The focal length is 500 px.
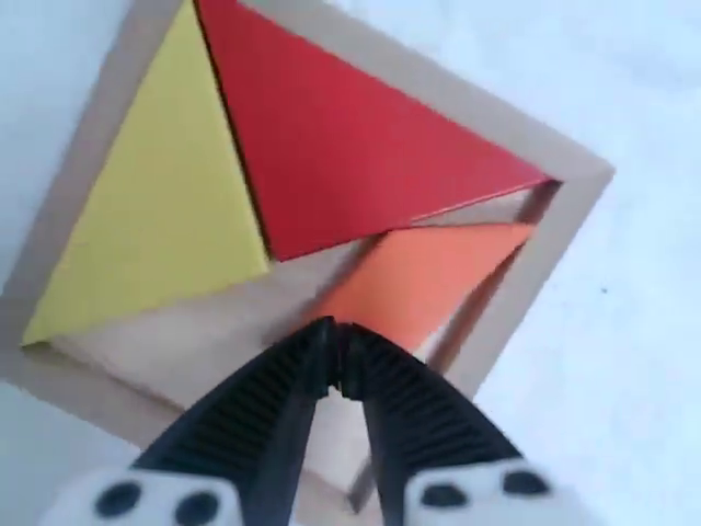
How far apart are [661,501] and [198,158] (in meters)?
0.170

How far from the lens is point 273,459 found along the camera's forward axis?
0.089 m

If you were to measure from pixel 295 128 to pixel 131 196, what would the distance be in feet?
0.153

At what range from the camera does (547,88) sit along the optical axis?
0.442ft

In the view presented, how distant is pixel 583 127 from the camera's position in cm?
13.6

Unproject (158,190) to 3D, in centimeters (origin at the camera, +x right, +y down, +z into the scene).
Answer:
(-4.9, -1.7, 13.0)

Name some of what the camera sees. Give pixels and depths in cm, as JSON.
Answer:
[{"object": "tray", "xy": [575, 176], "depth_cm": 13.5}, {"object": "orange parallelogram", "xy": [427, 275], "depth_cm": 13.5}, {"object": "red triangle", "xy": [341, 144], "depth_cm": 12.9}]

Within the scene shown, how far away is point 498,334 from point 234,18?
110mm

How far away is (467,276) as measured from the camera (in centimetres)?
13.6

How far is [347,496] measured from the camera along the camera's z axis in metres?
0.151

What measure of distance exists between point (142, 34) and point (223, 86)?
25 mm

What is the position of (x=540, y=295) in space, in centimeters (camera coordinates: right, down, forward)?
(5.6, 1.1, 14.3)

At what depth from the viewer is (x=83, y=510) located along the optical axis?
7.1 centimetres

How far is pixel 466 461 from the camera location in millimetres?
83

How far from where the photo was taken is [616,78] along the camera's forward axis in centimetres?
13.5
